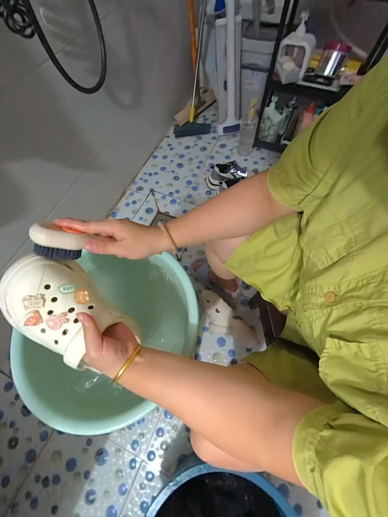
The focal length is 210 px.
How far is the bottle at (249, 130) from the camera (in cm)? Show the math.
Endpoints: (255, 97), (243, 156)
True size ≈ 29.4 cm
Size in pixels = √((255 - 243)² + (156 - 97)²) = 60 px
Depth = focal length · true size / size in pixels = 210 · 29.4 / 60 = 102.9 cm
